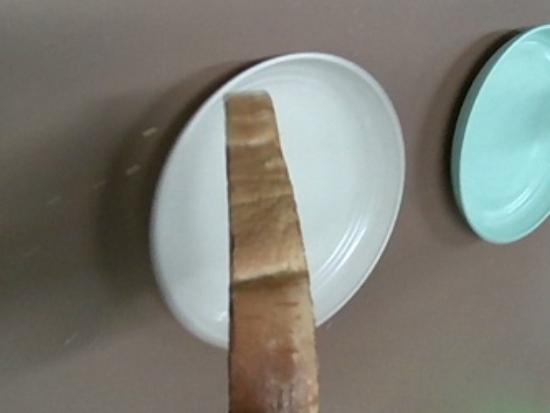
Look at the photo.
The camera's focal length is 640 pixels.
> For this image, determine the depth of the mint plate located at column 519, row 132. (in millimetres) Return JSON.
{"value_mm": 587}
> Give the depth of the point at column 527, row 331 relative to the camera. (in millimetres) Return JSON.
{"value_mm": 739}
> Which is more close to camera, the point at column 446, row 389 or the point at column 384, row 308? Return JSON.
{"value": "point at column 384, row 308"}
> For the log: distance between the mint plate located at column 519, row 132 and the point at column 446, row 389 (millimetres)? Return JSON.
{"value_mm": 278}
> which of the point at column 106, row 58 and the point at column 374, row 243 does the camera see from farther away
Return JSON.
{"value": "point at column 374, row 243"}
> nearer the camera? the point at column 331, row 106 or the point at column 238, row 80
Return JSON.
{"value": "point at column 238, row 80"}
